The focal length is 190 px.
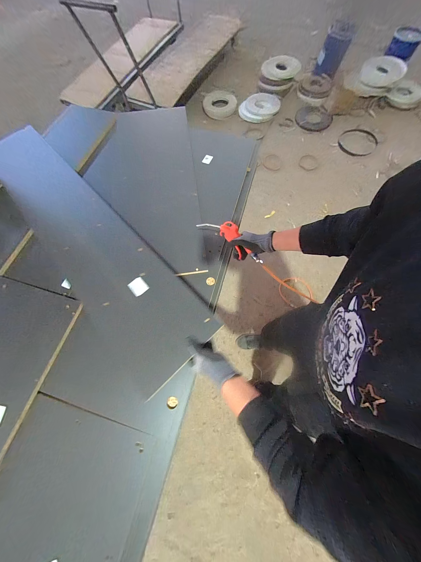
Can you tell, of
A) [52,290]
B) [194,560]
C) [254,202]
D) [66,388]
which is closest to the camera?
[66,388]

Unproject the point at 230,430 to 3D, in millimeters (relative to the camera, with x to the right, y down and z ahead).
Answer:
(128, 941, 1175)

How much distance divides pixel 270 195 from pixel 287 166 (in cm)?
49.0

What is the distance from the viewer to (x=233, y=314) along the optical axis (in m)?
1.433

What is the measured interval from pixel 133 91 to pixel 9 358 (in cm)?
266.9

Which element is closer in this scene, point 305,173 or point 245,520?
point 245,520

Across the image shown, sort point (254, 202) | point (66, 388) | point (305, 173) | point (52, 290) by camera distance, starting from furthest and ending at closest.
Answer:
1. point (305, 173)
2. point (254, 202)
3. point (52, 290)
4. point (66, 388)

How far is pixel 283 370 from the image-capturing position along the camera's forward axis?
50.41 inches

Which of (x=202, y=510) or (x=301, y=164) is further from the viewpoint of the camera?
(x=301, y=164)

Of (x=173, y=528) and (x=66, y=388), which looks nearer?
(x=66, y=388)

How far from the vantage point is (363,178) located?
6.203ft

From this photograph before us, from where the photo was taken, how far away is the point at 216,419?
47.66 inches

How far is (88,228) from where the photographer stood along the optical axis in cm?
75.4

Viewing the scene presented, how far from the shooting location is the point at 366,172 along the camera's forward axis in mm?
1919

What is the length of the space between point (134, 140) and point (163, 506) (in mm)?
2178

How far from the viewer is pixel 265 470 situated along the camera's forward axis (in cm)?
32.5

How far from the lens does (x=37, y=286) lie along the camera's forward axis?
0.745 m

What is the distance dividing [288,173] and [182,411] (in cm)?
223.6

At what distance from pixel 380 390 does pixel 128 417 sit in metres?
0.712

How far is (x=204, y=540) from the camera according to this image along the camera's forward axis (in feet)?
3.329

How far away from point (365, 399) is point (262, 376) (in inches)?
47.80

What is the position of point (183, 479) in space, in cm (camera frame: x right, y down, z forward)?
(-16.1, 118.0, 110.9)

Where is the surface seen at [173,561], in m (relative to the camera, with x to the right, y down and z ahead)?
(-0.193, 1.464, 0.974)
